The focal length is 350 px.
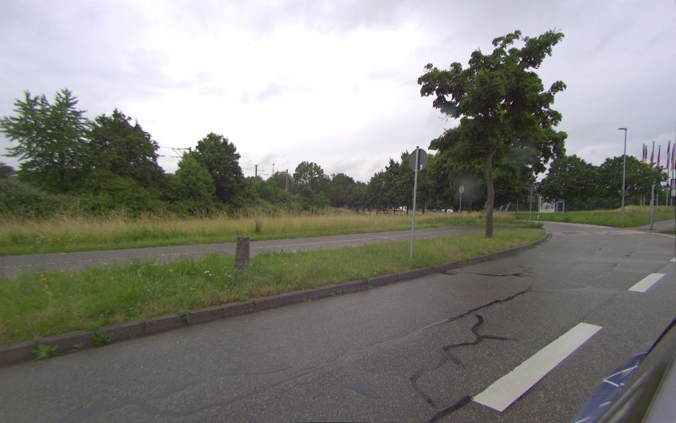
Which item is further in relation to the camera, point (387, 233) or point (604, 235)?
point (604, 235)

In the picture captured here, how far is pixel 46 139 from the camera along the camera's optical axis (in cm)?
3072

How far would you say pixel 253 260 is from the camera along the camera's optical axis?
25.4 ft

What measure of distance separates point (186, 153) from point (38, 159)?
1616 cm

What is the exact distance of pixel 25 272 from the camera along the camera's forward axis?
18.0ft

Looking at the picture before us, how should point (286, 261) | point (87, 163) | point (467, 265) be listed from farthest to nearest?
1. point (87, 163)
2. point (467, 265)
3. point (286, 261)

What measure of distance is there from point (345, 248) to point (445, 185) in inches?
1526

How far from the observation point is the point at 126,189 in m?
32.6

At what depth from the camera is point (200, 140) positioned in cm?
4961

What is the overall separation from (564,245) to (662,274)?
23.3ft

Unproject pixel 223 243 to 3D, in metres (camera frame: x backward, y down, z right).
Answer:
(-11.54, 1.13, -3.63)

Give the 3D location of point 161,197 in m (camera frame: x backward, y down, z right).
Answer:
(-37.50, -1.04, -18.44)

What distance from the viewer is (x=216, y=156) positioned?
43.9 metres

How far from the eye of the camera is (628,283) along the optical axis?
719 cm

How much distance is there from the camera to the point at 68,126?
96.1ft

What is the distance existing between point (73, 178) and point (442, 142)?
33503 mm

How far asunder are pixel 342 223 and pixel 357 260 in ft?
32.6

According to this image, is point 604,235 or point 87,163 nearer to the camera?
point 604,235

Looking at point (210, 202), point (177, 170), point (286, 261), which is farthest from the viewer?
point (210, 202)

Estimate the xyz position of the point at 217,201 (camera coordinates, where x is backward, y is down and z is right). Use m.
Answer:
(-45.95, -0.78, -15.27)

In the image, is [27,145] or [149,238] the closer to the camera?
[149,238]

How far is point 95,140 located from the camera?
3535 cm

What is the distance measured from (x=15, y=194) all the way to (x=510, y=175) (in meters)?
43.6
